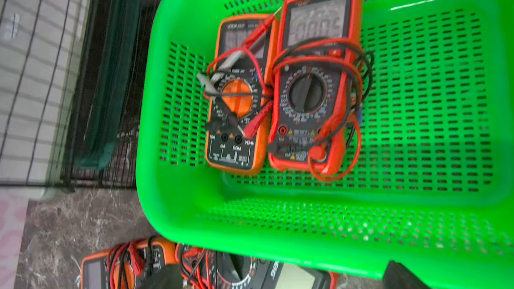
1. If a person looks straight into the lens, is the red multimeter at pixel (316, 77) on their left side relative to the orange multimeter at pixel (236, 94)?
Yes
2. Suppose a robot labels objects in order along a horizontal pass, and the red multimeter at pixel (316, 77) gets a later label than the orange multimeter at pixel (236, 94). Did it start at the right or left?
Left
